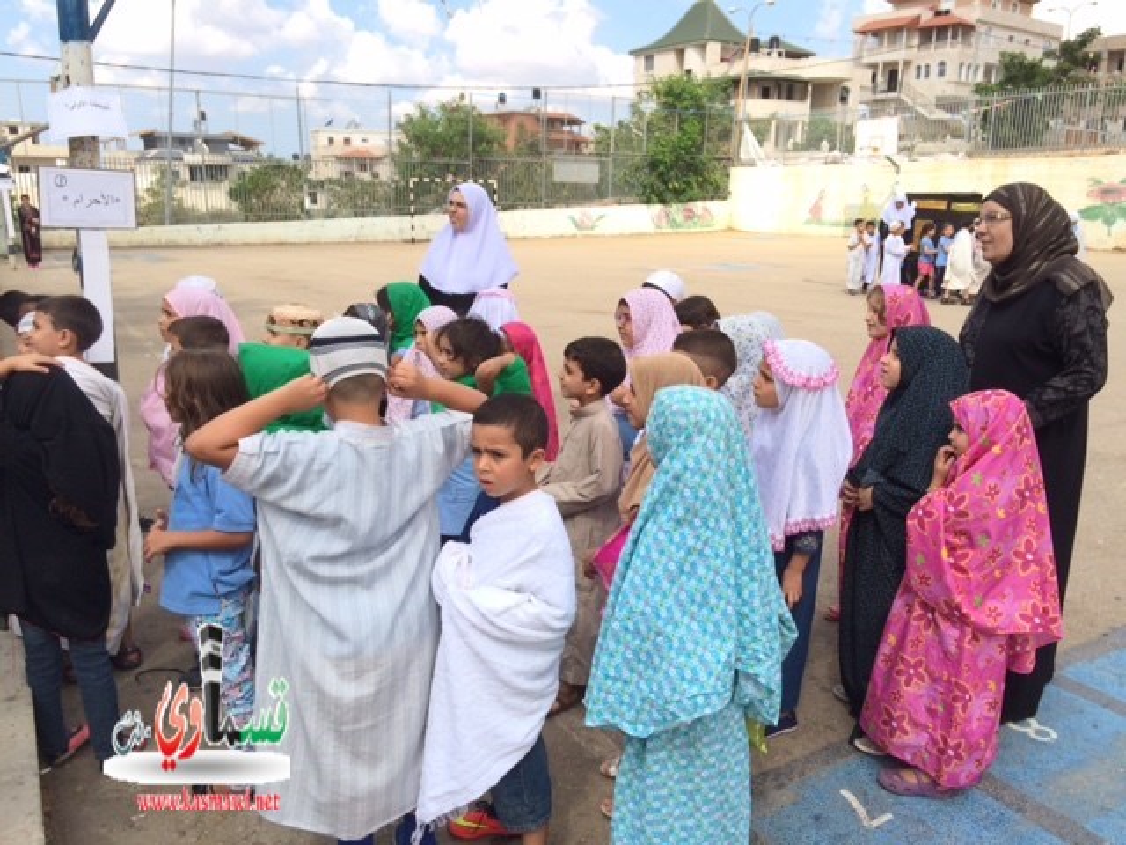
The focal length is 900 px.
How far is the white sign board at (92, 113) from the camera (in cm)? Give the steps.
Endpoints: (47, 114), (124, 114)
Real span ≈ 35.4 cm
Apparent span = 124 - 47 = 77 px
Depth = focal length · real span / apparent span = 900 · 35.4 / 77 = 413.8 cm
